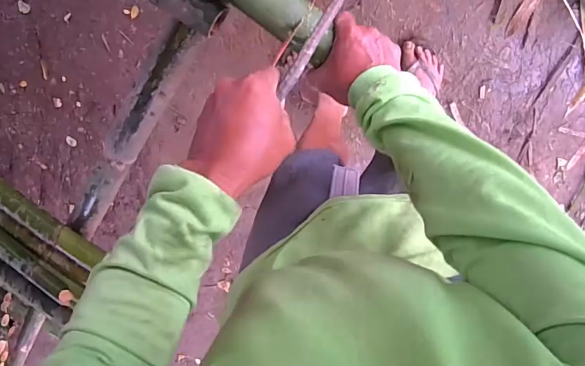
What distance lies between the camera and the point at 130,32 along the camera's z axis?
1.130 metres

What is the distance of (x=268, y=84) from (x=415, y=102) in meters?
0.168

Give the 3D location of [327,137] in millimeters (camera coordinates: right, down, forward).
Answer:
(79, -103, 969)

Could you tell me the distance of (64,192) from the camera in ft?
4.718

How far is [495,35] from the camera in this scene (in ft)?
3.293

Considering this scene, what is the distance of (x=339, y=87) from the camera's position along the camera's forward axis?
47.1cm

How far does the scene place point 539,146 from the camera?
45.39 inches

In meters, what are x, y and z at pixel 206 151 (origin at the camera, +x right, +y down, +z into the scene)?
(-0.067, -0.024, 0.336)

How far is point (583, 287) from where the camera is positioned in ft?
0.702

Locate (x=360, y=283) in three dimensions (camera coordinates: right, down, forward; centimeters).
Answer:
(5.2, 7.7, 32.3)

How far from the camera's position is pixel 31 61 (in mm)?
1215

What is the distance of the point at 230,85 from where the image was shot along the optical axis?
33.7 centimetres

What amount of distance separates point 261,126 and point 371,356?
0.636ft

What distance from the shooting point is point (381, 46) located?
46.1cm
